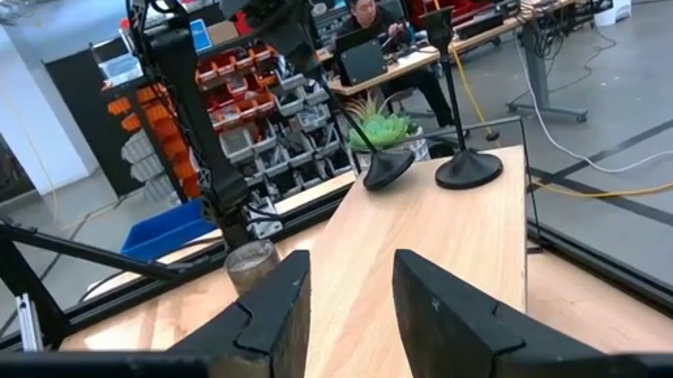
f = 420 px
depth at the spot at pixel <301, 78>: 240 centimeters
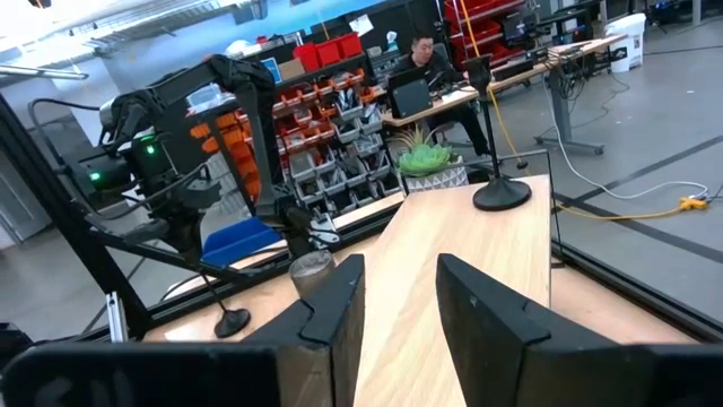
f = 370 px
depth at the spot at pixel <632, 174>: 237 centimeters
